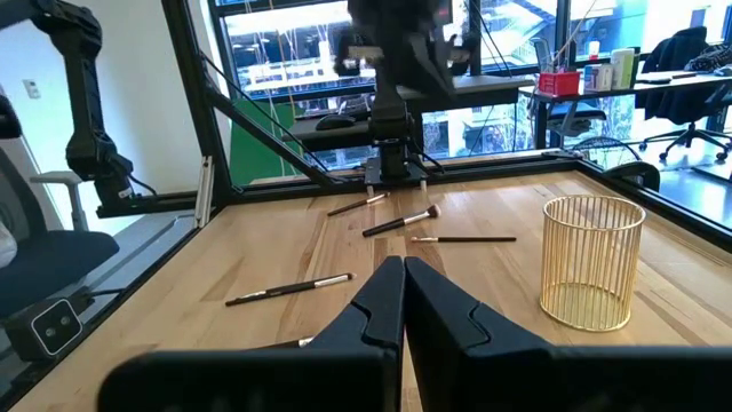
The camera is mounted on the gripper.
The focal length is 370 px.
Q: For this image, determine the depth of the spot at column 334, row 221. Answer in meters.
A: 0.63 meters
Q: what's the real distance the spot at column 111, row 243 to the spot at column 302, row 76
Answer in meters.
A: 2.30 meters
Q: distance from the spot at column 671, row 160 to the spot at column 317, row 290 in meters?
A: 3.89 meters
